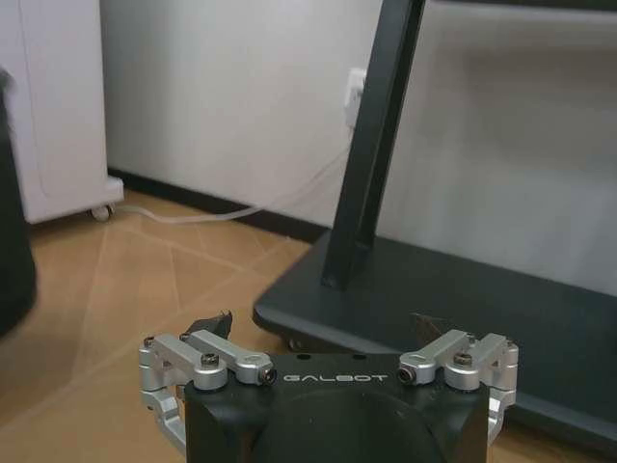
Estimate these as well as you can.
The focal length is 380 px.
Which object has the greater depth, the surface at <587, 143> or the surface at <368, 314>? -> the surface at <587, 143>
